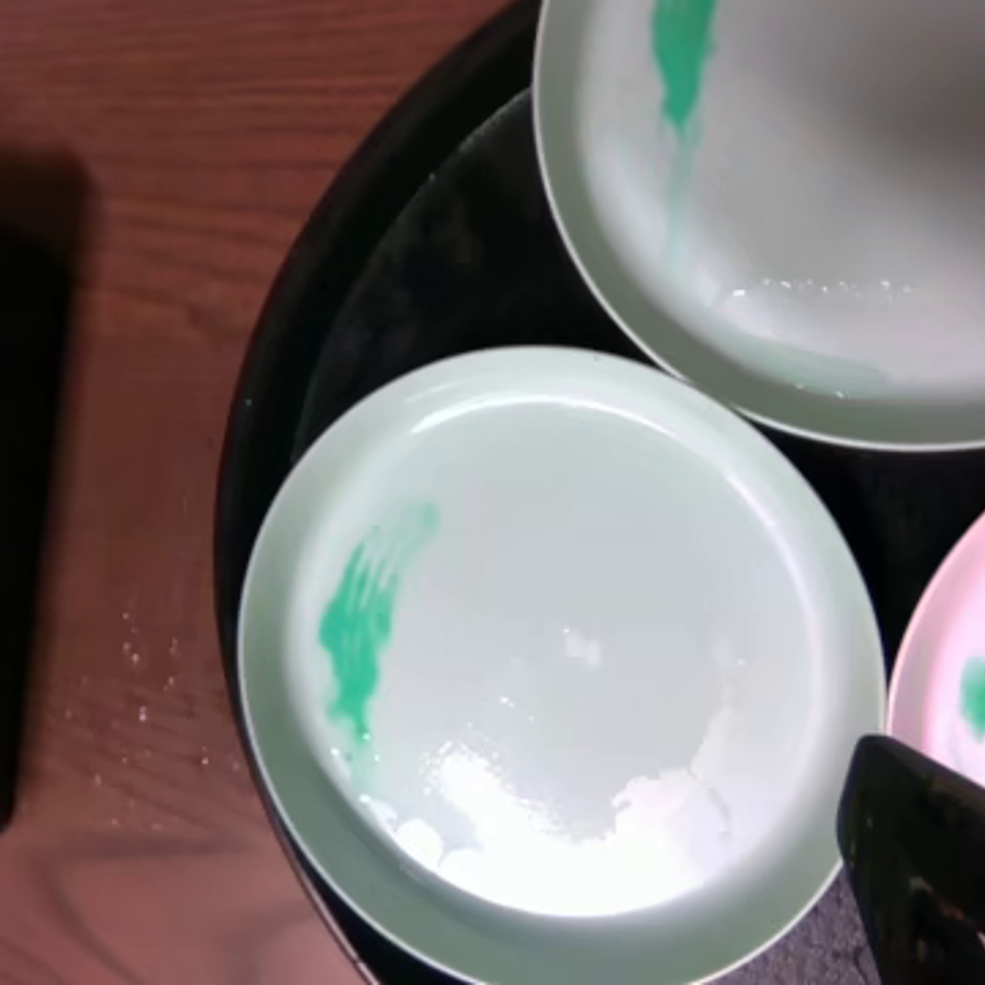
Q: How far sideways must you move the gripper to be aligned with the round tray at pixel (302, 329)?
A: 2.9 cm left
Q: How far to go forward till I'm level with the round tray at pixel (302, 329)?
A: roughly 21.0 cm
